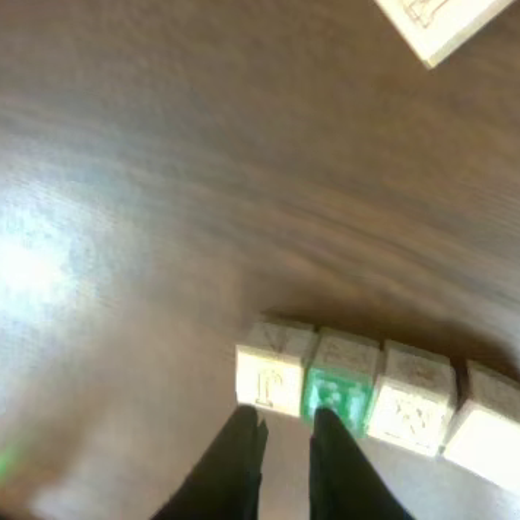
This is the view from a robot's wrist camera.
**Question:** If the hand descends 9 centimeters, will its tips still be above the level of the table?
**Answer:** Yes

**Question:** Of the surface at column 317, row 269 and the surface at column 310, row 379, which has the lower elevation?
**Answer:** The surface at column 317, row 269

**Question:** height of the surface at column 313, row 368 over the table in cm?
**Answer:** 3.0 centimeters

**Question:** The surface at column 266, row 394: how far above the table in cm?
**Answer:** 2.8 centimeters

